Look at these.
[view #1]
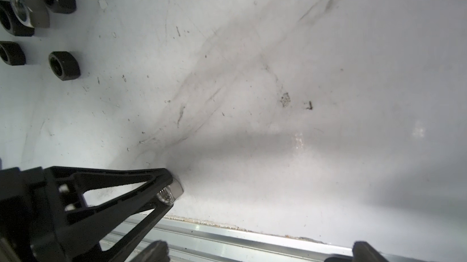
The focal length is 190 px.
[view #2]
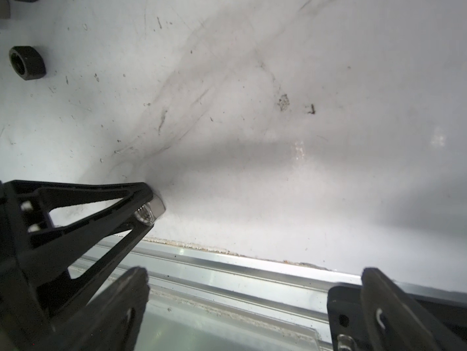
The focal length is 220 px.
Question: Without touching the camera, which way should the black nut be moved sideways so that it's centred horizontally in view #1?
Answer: Right.

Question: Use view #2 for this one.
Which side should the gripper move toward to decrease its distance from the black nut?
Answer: Left.

